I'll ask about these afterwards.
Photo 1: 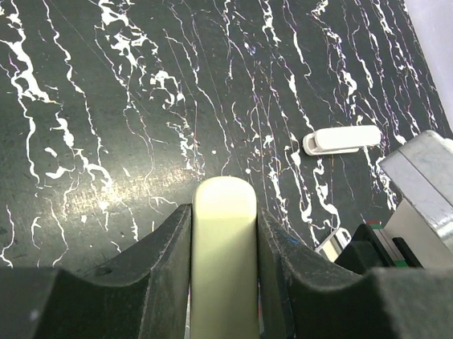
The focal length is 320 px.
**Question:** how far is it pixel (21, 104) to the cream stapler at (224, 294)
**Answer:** approximately 26.9 cm

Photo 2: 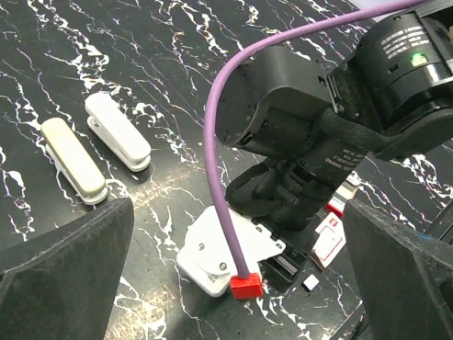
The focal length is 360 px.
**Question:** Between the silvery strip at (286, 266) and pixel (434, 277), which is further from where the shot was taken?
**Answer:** the silvery strip at (286, 266)

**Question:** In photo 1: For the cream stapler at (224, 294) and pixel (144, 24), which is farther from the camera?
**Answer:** pixel (144, 24)

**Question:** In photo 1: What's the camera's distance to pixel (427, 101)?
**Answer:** approximately 61.2 cm

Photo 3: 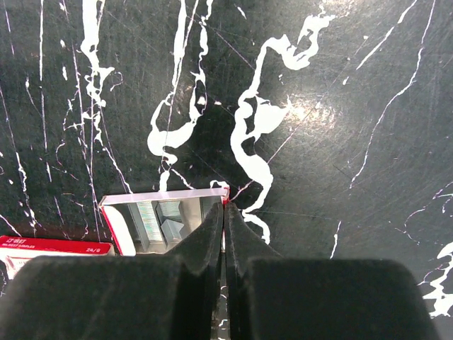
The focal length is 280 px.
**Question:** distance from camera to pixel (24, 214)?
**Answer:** approximately 16.3 cm

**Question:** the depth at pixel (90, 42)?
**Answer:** approximately 11.2 cm

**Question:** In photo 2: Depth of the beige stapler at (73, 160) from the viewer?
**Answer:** approximately 40.5 cm

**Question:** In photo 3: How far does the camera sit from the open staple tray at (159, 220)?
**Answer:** approximately 15.8 cm

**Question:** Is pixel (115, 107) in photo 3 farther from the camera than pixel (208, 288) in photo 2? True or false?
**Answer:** false

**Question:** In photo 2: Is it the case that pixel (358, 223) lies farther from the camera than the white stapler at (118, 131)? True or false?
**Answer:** false

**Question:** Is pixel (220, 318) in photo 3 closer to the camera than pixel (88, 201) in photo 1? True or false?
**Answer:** true

